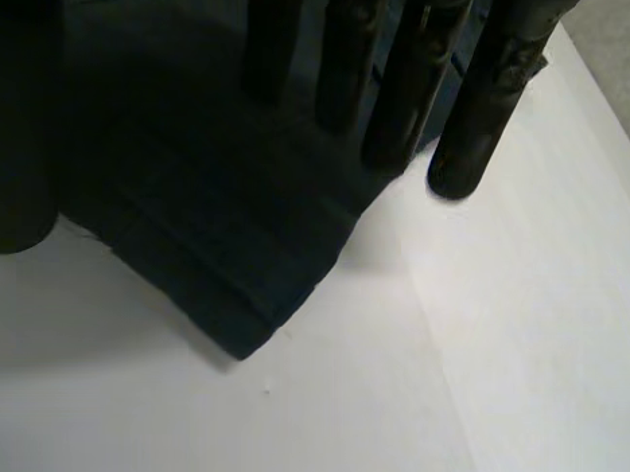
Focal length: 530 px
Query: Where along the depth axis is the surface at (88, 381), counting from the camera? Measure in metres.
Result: 0.129 m
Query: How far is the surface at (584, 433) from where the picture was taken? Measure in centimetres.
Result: 22.6 cm
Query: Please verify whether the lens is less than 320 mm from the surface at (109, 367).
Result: Yep
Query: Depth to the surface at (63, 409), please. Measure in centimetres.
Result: 12.4 cm
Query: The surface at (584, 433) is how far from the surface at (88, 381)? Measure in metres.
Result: 0.198 m
